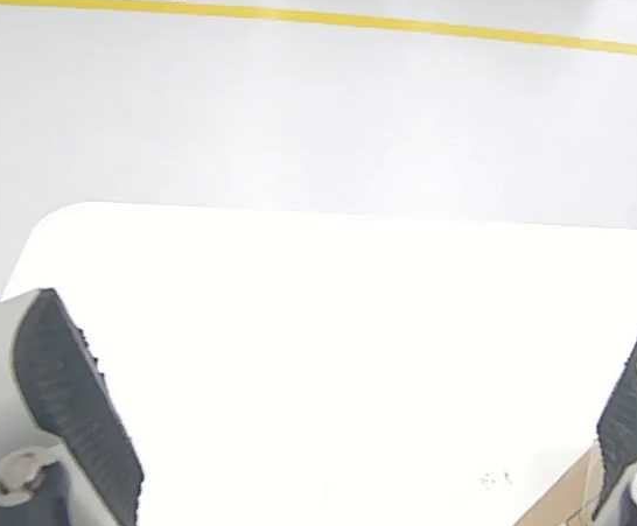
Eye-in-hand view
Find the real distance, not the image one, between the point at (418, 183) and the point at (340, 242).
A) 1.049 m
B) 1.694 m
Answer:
A
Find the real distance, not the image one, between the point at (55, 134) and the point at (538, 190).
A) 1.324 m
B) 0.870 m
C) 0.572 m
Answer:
A
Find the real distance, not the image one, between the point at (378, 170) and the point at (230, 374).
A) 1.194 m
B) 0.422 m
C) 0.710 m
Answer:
A
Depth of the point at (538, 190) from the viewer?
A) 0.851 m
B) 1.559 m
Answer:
B
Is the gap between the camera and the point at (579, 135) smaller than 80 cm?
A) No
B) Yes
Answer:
A
